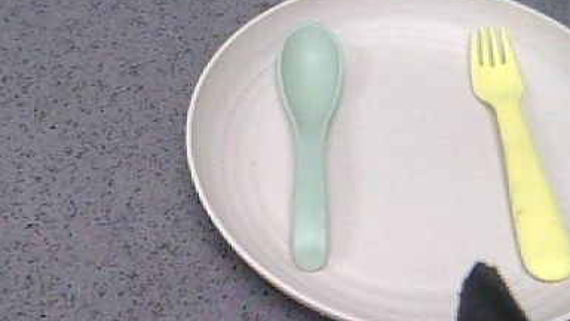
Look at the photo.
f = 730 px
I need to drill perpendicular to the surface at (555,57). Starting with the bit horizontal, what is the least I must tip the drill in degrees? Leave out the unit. 48
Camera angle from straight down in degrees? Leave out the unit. 41
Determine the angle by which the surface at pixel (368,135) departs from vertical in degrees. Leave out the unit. 88
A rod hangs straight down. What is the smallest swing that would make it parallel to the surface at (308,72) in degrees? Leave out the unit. 72
